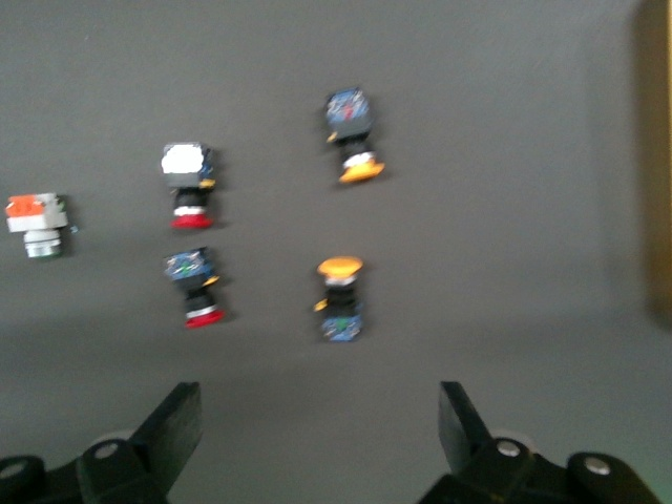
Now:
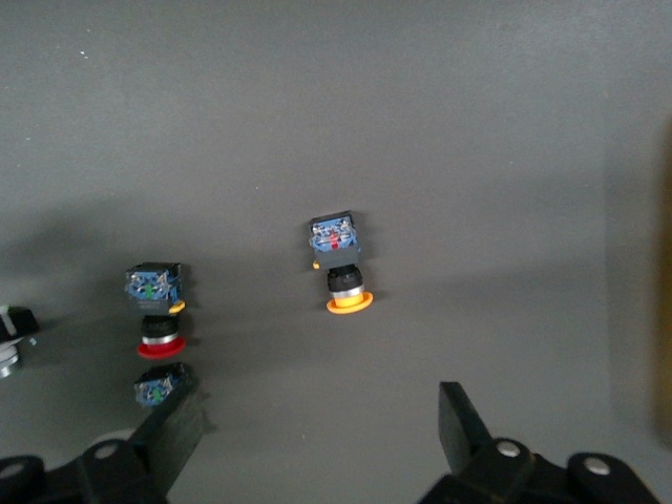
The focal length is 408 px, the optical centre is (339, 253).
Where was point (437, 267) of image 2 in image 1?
[439, 145]
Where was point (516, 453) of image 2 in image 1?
on the gripper
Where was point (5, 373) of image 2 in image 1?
[47, 252]
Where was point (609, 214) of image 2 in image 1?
[590, 91]
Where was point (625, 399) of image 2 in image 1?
[620, 276]
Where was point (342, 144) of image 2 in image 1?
[354, 33]
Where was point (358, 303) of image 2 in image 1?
[369, 169]
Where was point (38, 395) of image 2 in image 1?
[73, 283]
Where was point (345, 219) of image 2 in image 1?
[357, 90]
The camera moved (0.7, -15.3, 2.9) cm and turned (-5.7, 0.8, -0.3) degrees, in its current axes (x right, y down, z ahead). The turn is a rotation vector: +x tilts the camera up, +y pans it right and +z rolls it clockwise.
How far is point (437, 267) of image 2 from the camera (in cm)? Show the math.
Same point in image 1: (439, 145)
Lens distortion: small
With the camera's turn undone = (439, 145) rotated by (5.7, -0.8, 0.3) degrees = (437, 101)
Parallax in y = 101 - 267 = -166 px
Pixels from centre = 101 - 253 = -152 px
Depth = (focal length × move down - pixels from centre × move ahead) / parallax = (408 × (-15.3) - (-152) × 2.9) / (-166) = (-6242.4 - (-440.8)) / (-166) = -5801.6 / (-166) = 34.9 cm
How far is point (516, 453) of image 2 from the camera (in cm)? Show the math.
Same point in image 1: it moves with the camera, so can't triangulate
Depth ≈ 10.1 cm
